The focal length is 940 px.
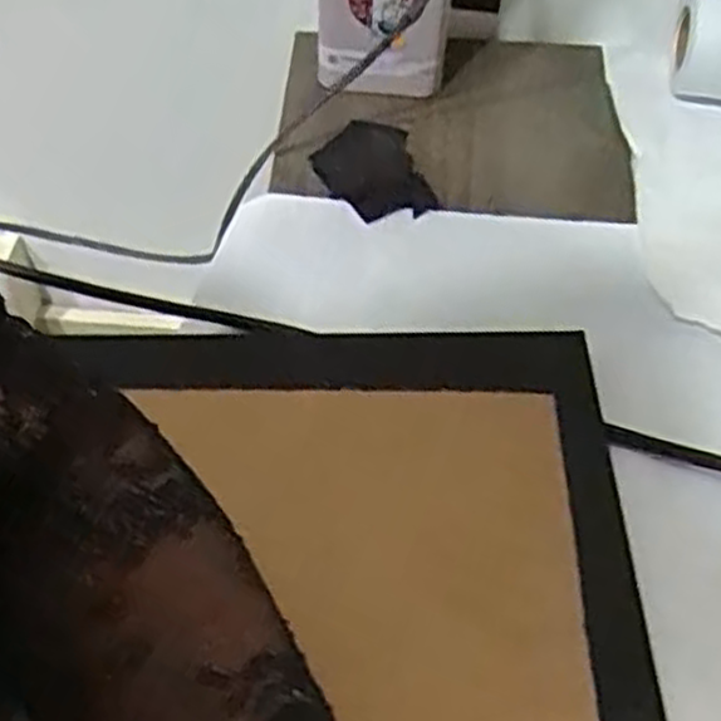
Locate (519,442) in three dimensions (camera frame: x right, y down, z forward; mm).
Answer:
(65, 33, 390)

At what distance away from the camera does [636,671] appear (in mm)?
337

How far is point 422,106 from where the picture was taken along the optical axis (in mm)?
552

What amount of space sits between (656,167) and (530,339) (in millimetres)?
168

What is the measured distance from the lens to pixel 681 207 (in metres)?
0.490

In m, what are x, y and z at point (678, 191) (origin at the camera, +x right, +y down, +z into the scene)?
(0.166, -0.089, 0.498)

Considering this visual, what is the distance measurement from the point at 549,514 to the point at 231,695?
0.163 m

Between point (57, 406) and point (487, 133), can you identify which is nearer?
point (57, 406)

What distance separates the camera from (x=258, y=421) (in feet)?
1.267

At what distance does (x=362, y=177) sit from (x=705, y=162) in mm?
186

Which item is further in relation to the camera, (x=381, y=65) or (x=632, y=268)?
(x=381, y=65)

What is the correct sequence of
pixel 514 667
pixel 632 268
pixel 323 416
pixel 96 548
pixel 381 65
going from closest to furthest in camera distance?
pixel 96 548 → pixel 514 667 → pixel 323 416 → pixel 632 268 → pixel 381 65

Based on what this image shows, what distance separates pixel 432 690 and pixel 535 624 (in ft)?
0.150

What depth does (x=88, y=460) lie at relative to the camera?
27.5 cm

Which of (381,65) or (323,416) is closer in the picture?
(323,416)

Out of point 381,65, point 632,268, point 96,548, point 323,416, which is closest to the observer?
point 96,548

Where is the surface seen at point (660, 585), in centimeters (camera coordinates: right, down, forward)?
(10.9, 8.2, 35.4)

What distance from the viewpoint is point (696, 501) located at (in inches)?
15.03

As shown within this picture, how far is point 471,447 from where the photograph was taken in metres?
0.385

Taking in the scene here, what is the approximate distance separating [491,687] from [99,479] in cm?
15.9

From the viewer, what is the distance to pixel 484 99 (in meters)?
0.520

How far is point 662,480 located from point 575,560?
0.177 ft

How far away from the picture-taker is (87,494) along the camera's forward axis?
0.269m
